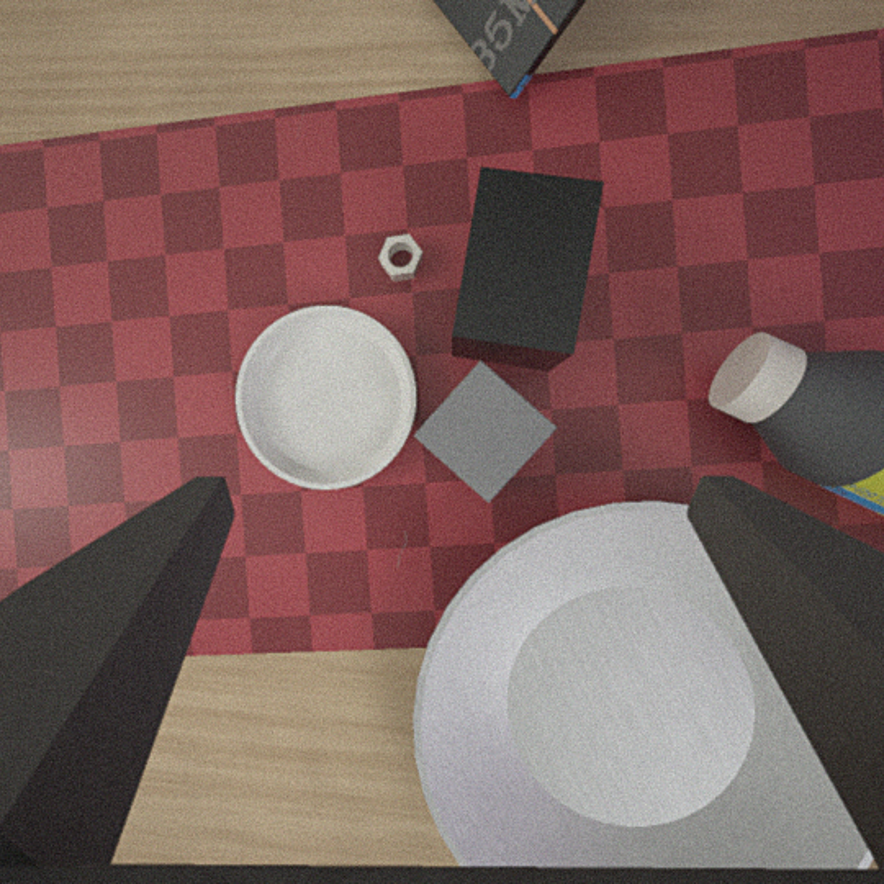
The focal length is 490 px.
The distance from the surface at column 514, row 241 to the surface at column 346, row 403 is 9.4cm.
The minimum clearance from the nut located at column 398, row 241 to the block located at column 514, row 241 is 1.9cm.
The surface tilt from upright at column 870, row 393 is 62°.
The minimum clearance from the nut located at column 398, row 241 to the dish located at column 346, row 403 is 2.1cm.
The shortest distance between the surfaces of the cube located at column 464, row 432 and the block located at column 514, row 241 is 0.6cm.
